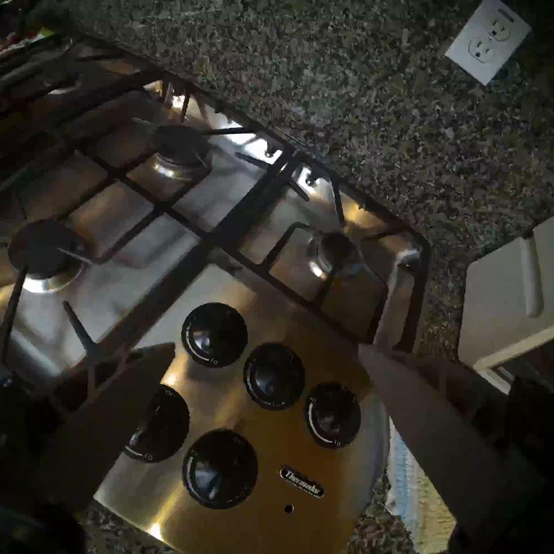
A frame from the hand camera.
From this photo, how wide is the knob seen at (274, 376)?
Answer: 6.7 cm.
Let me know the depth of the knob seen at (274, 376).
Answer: 26.9 cm.
